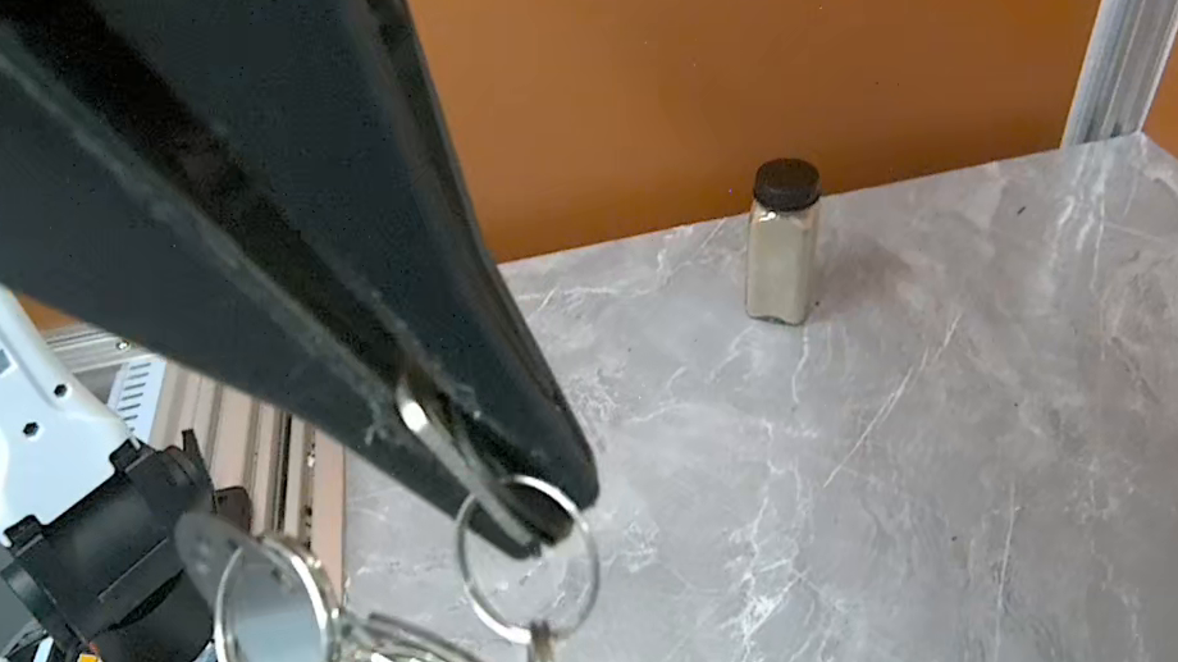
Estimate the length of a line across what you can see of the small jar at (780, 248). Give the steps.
Actual size ≈ 10.9 cm
Edge pixels: (775, 320), (788, 160)
Size in the image = √((788 - 775)² + (320 - 160)²) = 161 px
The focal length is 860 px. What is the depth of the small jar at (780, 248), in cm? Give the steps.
Distance from the camera = focal length · actual size / size in the image = 860 · 10.9 / 161 = 58.2 cm
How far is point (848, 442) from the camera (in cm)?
54.3
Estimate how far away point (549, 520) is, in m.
0.103
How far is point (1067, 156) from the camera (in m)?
0.739
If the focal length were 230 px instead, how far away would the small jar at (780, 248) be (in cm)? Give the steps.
Distance from the camera = focal length · actual size / size in the image = 230 · 10.9 / 161 = 15.6 cm
